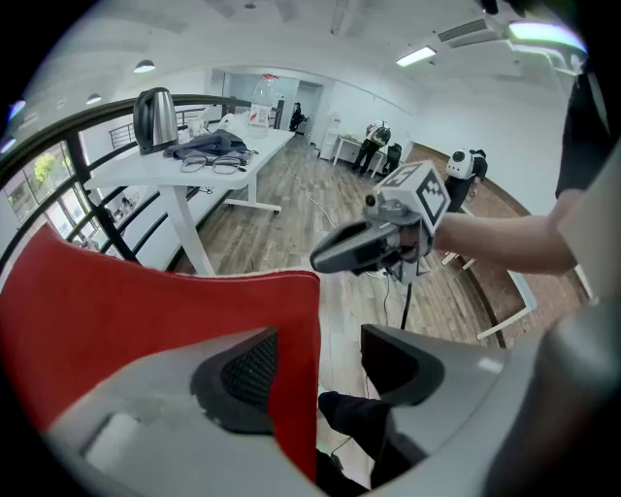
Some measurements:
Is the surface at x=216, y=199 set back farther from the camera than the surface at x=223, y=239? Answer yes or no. Yes.
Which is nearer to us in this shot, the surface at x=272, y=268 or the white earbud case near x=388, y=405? No white earbud case visible.
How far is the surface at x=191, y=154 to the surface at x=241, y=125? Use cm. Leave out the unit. 22.7
